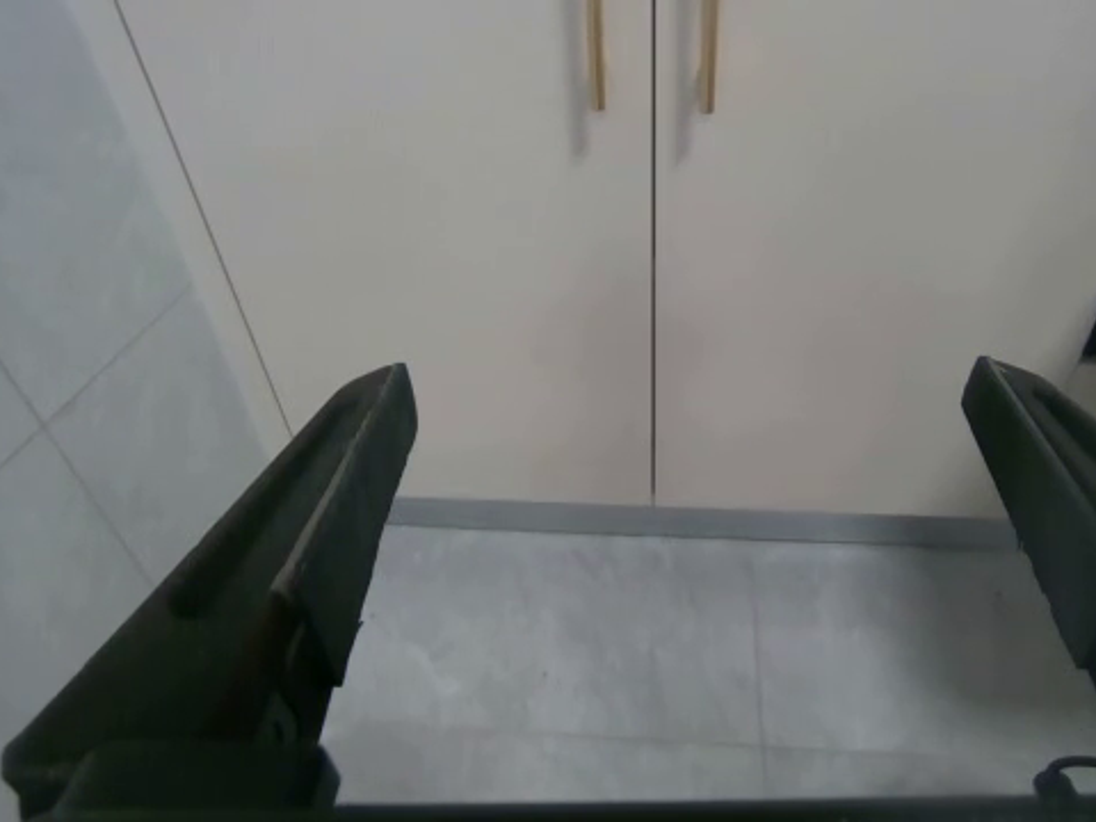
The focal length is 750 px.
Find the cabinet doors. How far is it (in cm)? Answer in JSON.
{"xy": [642, 229], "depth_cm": 65.8}
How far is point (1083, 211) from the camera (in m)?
0.624
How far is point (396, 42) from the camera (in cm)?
56.2
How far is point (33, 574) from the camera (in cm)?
55.1
